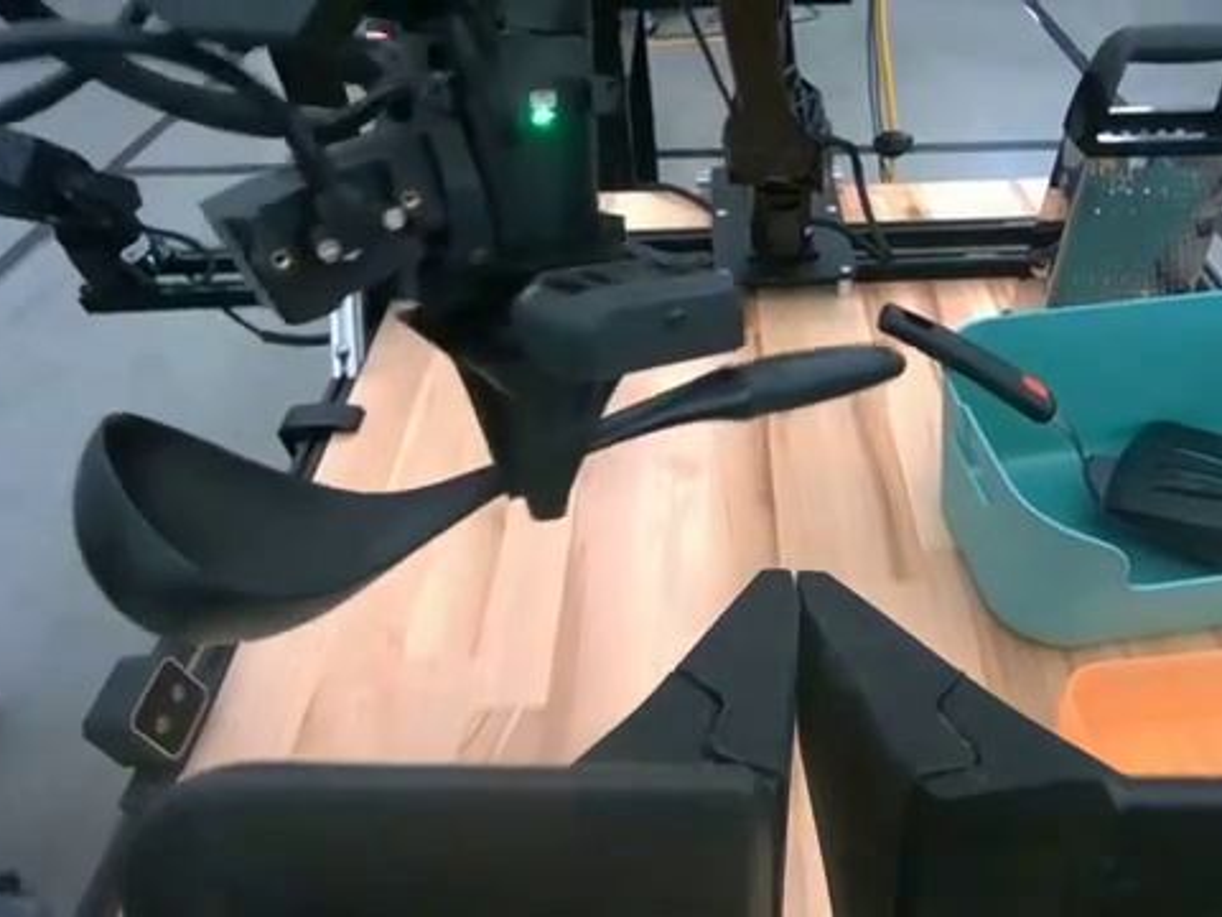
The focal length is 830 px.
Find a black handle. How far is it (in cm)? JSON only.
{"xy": [1006, 383], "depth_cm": 47.6}
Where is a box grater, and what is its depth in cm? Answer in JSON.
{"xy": [1144, 174], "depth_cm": 56.1}
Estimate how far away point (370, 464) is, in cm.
60.9
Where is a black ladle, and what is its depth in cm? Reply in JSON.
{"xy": [227, 546], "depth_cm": 24.7}
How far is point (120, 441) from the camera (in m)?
0.239
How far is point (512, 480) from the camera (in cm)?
30.2
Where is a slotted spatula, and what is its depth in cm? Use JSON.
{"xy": [1200, 480], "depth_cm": 50.7}
